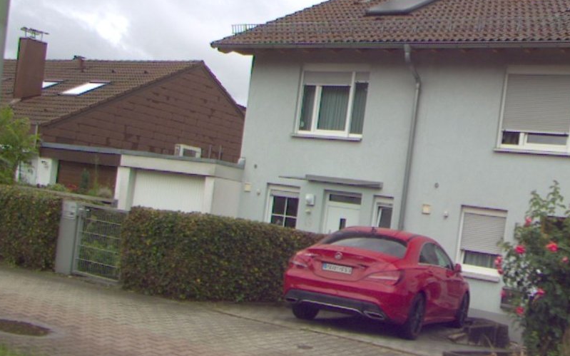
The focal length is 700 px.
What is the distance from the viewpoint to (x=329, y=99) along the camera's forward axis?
1662 centimetres

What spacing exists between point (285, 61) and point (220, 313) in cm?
905

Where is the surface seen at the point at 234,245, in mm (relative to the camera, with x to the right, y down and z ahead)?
(-676, 925, 10238)

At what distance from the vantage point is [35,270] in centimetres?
1153

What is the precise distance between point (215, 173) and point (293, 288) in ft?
26.2

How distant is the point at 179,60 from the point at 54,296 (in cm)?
1978

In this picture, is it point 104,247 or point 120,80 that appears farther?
point 120,80

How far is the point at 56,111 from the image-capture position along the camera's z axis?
23.9 m

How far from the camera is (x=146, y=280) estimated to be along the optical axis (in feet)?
33.6

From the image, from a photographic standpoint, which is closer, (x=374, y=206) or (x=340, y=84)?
(x=374, y=206)

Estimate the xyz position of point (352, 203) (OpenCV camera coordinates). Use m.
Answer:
(1.50, 0.54, 15.54)

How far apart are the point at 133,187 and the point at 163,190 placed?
1004mm

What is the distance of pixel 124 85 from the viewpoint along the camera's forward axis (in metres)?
25.5

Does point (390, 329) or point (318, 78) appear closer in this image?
point (390, 329)

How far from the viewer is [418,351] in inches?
296

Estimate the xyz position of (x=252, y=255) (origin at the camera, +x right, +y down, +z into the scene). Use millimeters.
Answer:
(-450, 1096, 10557)

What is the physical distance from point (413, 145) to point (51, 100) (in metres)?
14.9

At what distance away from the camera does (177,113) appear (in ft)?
86.8

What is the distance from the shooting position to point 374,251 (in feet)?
29.5

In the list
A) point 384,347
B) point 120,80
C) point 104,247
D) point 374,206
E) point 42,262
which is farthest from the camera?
point 120,80

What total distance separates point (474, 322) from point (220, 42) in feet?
29.4

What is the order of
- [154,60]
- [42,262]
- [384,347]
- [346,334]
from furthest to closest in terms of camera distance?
[154,60], [42,262], [346,334], [384,347]

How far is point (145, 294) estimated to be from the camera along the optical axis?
9.96 meters
